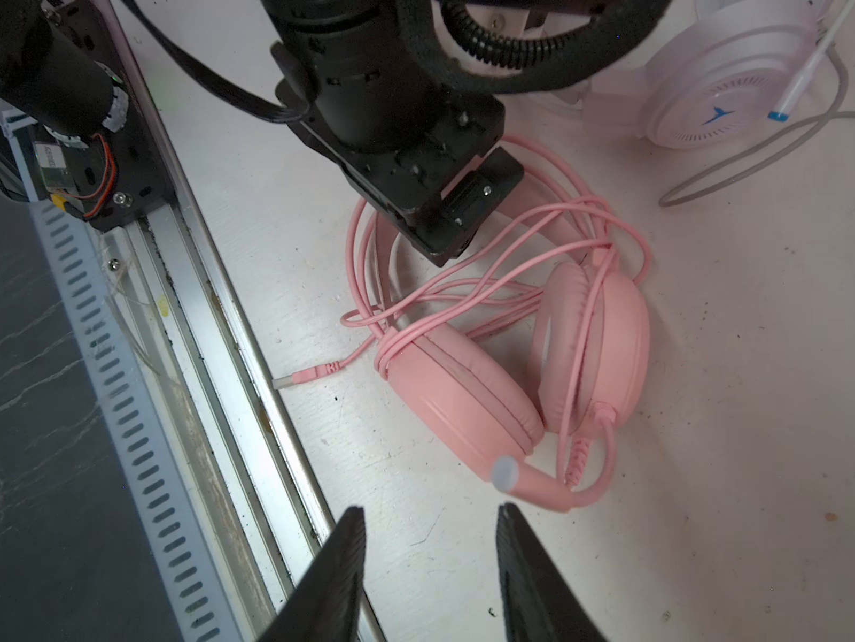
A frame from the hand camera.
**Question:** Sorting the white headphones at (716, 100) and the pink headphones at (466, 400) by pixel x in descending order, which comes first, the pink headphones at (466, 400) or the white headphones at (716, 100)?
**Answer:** the white headphones

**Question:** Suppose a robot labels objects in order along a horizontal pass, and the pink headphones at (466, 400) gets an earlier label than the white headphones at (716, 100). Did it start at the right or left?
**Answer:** left

